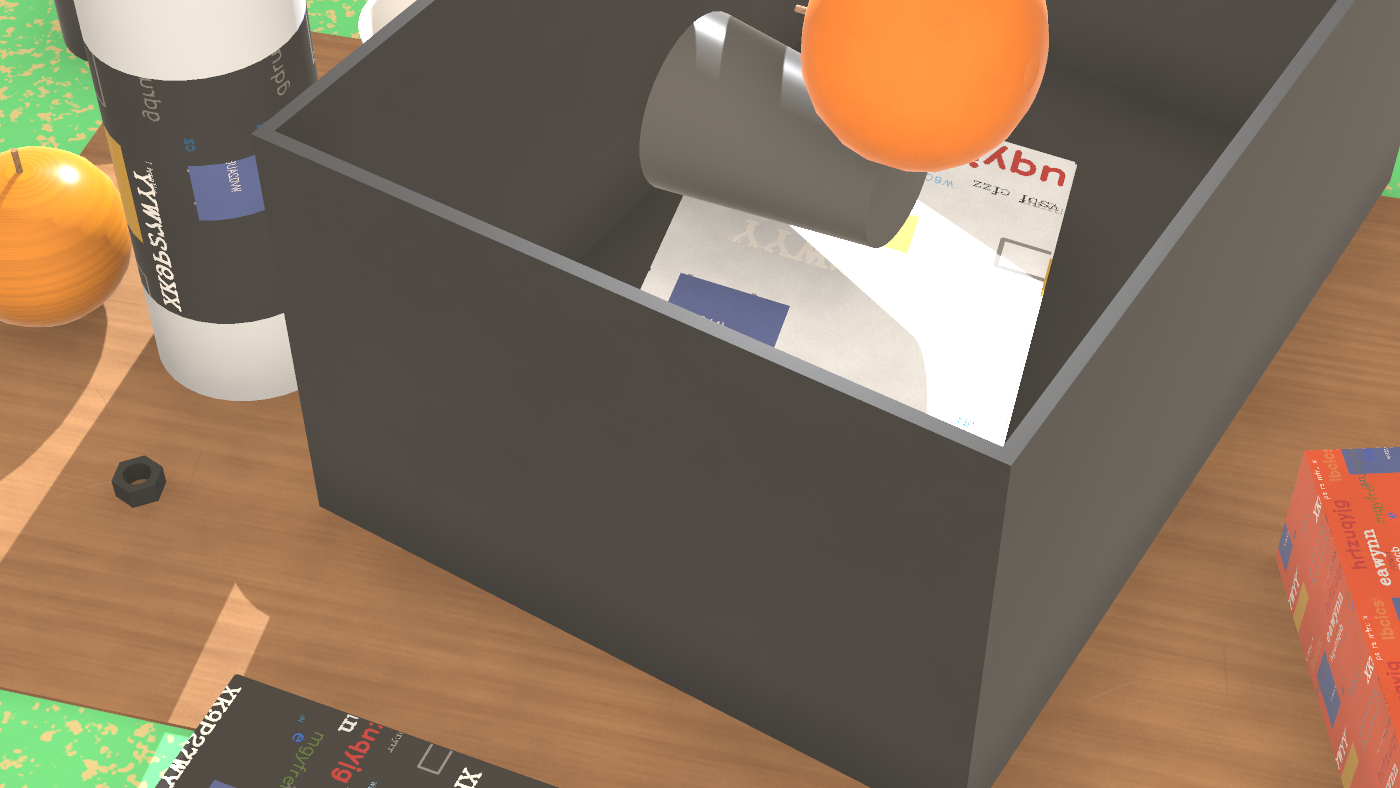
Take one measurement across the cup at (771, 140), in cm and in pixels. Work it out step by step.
Actual size ≈ 10.2 cm
Edges: (654, 82), (911, 210)
Size in the image = √((911 - 654)² + (210 - 82)²) = 287 px
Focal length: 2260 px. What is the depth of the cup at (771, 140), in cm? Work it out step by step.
Depth = focal length · actual size / size in the image = 2260 · 10.2 / 287 = 80.3 cm
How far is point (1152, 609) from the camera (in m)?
0.778
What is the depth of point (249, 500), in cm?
81.6
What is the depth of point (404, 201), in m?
0.671
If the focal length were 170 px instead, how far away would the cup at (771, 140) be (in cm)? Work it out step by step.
Depth = focal length · actual size / size in the image = 170 · 10.2 / 287 = 6.0 cm
